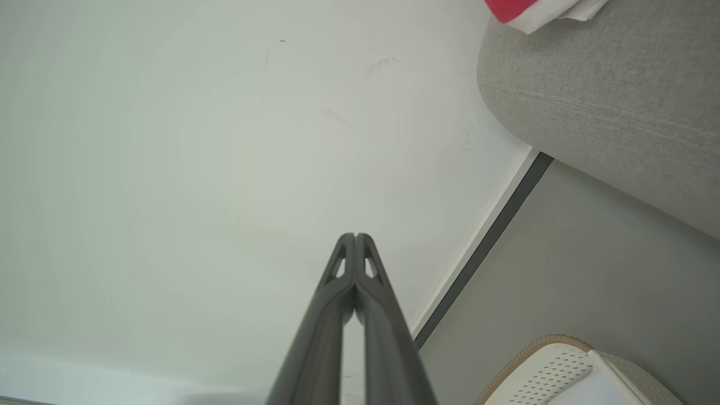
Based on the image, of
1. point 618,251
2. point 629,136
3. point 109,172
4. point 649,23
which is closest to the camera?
point 649,23

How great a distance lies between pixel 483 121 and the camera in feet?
1.763

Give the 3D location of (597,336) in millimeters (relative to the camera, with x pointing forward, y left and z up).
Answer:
(430, -394, -185)

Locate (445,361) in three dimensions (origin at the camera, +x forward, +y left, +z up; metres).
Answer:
(0.772, -0.249, -0.395)

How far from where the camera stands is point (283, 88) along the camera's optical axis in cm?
48.2

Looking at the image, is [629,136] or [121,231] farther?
[121,231]

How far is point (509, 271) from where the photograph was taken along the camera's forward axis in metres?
0.641

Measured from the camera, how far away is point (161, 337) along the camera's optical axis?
749 millimetres

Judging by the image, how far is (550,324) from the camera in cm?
51.3

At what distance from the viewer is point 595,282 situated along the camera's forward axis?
45.6 cm

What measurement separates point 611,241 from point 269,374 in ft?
3.080

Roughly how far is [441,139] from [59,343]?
1156mm

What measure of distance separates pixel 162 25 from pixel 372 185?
1.465ft

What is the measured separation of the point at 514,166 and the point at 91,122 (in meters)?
0.837

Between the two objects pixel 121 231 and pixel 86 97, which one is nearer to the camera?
pixel 86 97

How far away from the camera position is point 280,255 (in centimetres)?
64.8

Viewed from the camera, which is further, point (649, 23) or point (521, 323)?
point (521, 323)

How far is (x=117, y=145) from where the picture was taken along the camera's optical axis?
0.500 m

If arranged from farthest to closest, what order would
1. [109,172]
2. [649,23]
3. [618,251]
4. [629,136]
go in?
1. [109,172]
2. [618,251]
3. [629,136]
4. [649,23]

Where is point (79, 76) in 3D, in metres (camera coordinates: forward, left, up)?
(0.437, 0.472, 0.250)

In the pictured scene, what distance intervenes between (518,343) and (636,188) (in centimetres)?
45.1

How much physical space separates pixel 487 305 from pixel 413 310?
0.200m

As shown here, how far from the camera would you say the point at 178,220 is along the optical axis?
586 millimetres
